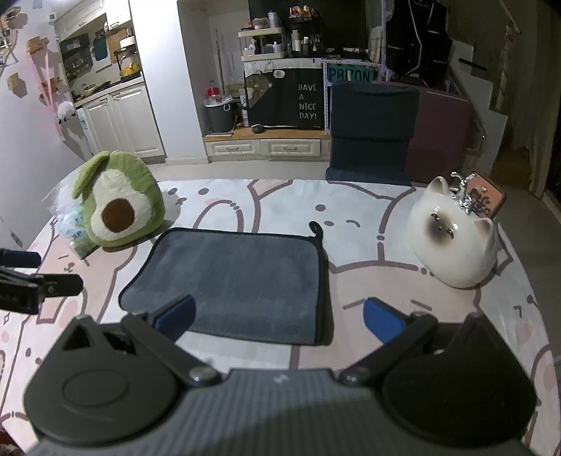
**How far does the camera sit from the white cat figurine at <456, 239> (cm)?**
30.4

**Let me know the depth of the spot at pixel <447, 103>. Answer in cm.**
127.4

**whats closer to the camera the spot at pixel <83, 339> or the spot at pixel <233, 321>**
spot at pixel <83, 339>

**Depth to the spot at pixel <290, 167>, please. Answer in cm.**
204.7

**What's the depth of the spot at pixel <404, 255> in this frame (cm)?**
39.5

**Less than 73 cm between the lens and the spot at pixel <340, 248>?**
yes

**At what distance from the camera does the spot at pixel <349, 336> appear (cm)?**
31.1

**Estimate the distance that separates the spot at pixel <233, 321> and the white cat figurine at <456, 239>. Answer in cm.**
32.2

